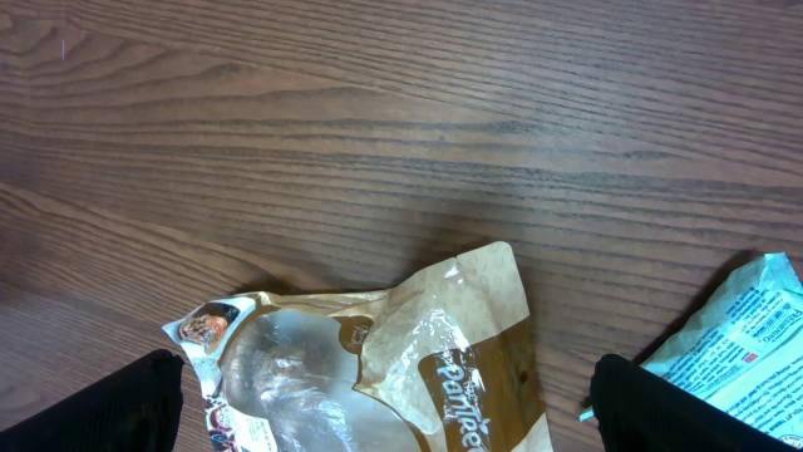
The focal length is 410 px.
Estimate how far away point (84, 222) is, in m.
0.297
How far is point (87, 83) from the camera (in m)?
0.284
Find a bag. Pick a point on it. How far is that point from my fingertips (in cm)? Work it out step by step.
Where the fingertips would meet: at (397, 373), depth ≈ 9.5 cm
Bag: at (375, 364), depth ≈ 21.7 cm
Ahead = object depth - fingertip depth = 21.7 - 9.5 = 12.2 cm
Right of the fingertips ≈ -1.2 cm
Down from the fingertips ≈ 4.1 cm
Straight-line distance = sqrt(ahead^2 + right^2 + down^2) = sqrt(12.2^2 + (-1.2)^2 + 4.1^2) = 12.9 cm
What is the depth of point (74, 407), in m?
0.066
